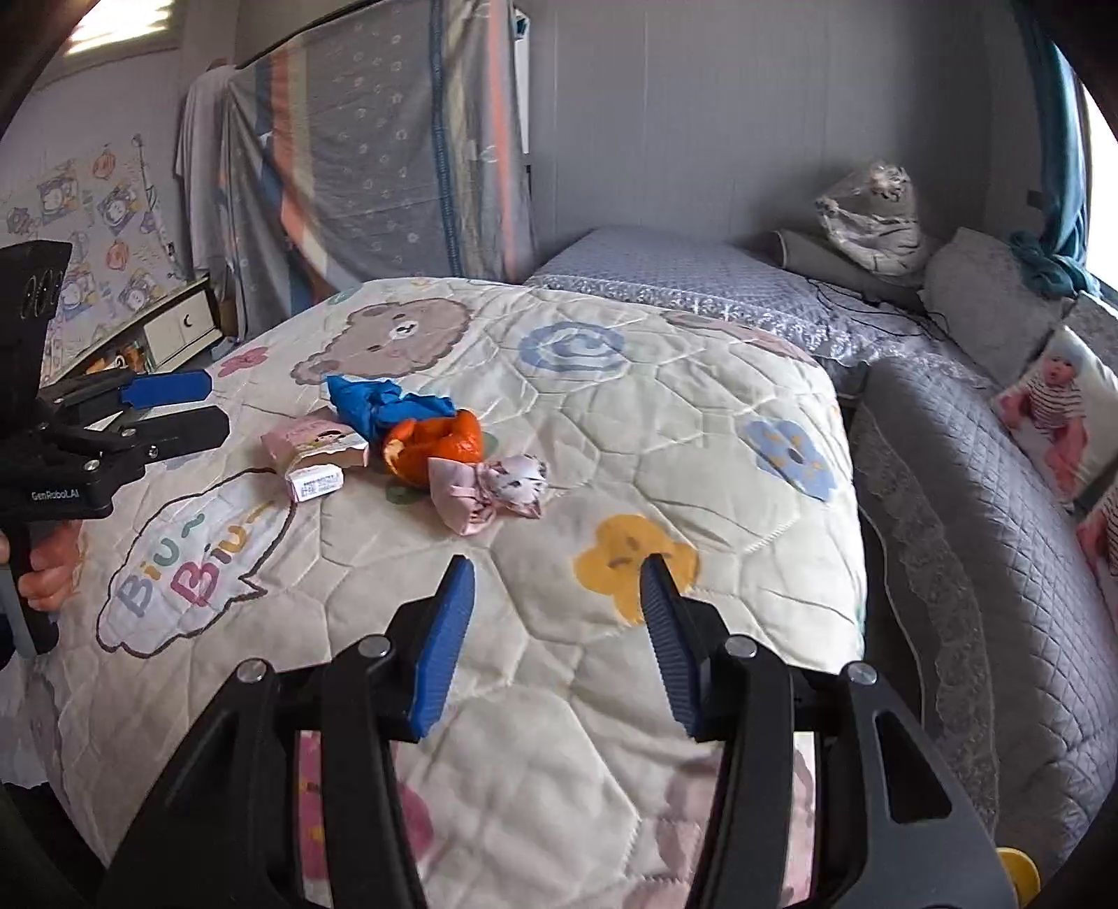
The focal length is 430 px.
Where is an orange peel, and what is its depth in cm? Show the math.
Position in the image: (434, 445)
Edge pixels: (386, 469), (479, 423)
Size in the image = √((479 - 386)² + (469 - 423)²) = 104 px
True size ≈ 6.8 cm
Distance = focal length × true size / size in the image = 430 × 6.8 / 104 = 28.1 cm
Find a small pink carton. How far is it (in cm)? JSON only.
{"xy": [318, 452], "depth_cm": 24.8}
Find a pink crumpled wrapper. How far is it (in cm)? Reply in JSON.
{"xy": [490, 490], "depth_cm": 23.2}
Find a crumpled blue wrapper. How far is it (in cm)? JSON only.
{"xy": [378, 410], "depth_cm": 28.7}
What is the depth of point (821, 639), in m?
0.175
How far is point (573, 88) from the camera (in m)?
1.368
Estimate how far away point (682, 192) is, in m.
1.576
